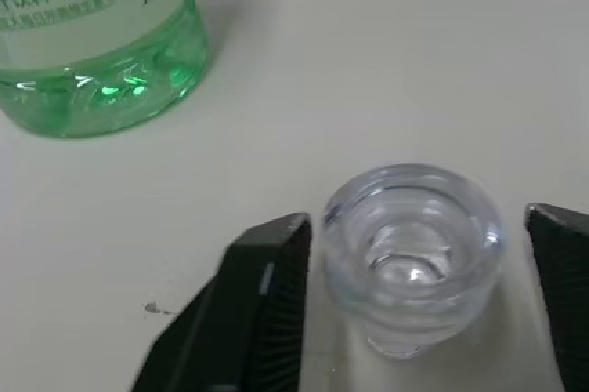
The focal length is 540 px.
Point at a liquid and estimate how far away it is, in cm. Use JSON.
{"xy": [105, 94], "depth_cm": 14.2}
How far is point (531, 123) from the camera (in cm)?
14.0
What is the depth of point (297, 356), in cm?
8.9
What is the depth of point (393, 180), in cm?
10.5
